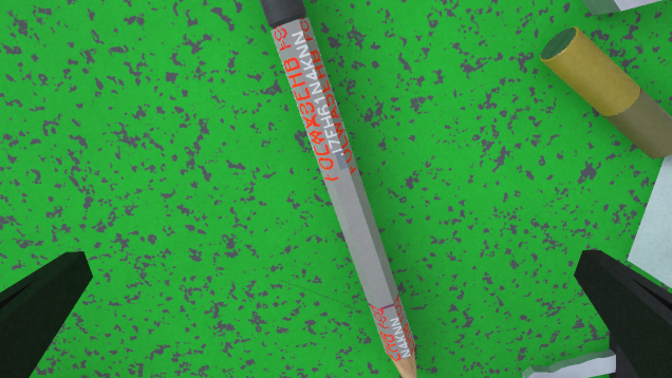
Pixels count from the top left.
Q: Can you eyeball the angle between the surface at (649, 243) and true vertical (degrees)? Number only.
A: 0
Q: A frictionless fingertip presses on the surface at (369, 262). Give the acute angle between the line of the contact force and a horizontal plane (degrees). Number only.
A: 90
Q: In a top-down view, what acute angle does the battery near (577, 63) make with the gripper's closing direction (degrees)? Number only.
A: 37
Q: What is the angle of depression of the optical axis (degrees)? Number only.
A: 71
